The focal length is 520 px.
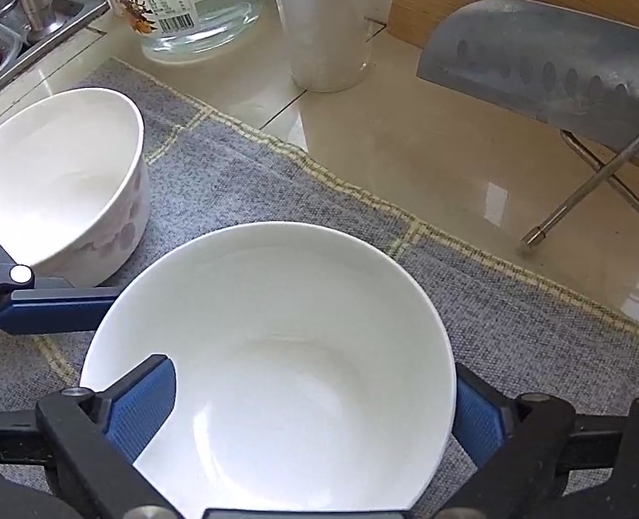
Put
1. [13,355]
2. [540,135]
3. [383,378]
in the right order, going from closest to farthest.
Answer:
1. [383,378]
2. [13,355]
3. [540,135]

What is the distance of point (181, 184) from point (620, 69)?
0.695ft

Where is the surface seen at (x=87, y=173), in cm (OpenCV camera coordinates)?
(-12.2, -4.5, 25.8)

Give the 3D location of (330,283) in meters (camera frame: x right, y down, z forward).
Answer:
(0.003, 0.007, 0.157)

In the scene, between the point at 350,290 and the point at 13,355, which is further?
the point at 13,355

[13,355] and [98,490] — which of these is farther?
[13,355]

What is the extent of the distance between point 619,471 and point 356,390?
0.092 metres

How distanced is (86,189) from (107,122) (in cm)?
4.3

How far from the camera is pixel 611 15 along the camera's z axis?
0.152 m

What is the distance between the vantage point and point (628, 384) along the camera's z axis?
178 millimetres

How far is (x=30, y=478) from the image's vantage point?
16.6 cm

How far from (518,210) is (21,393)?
0.242 metres

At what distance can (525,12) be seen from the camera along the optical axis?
171 millimetres

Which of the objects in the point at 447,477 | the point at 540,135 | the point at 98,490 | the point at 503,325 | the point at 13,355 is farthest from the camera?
the point at 540,135

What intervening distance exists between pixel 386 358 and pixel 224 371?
0.169 ft

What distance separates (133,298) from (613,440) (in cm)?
13.0

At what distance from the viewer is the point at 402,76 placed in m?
0.294

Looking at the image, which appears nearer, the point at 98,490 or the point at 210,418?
the point at 98,490

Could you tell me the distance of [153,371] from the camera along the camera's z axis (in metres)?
0.119

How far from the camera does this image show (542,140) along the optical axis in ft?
0.829

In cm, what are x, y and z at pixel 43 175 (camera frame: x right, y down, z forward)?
(-14.7, -4.4, 25.3)

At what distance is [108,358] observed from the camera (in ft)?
0.488

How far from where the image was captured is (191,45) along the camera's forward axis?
32.6 centimetres
